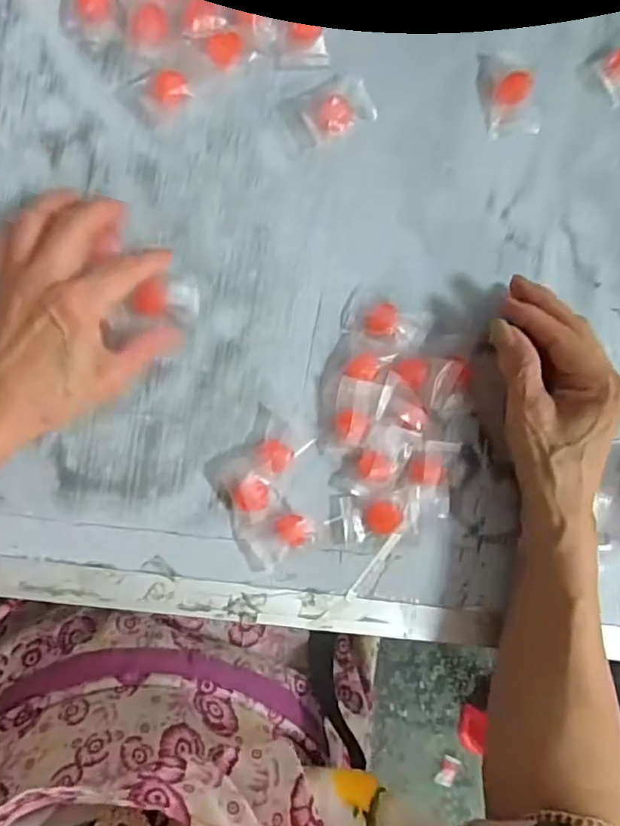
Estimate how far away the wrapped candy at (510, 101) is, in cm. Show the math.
Endpoints: (499, 54), (499, 136)
Real span ≈ 5.7 cm
Span in the image = 136 − 54 = 82 px
Focal length ≈ 560 px
Distance from the camera = focal length × real span ÷ span in the image = 560 × 5.7 ÷ 82 = 38.9 cm
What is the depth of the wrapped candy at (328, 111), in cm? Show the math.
Endpoints: (289, 131), (367, 93)
Real span ≈ 5.8 cm
Span in the image = √((367 − 289)² + (131 − 93)²) = 87 px
Distance from the camera = focal length × real span ÷ span in the image = 560 × 5.8 ÷ 87 = 37.3 cm
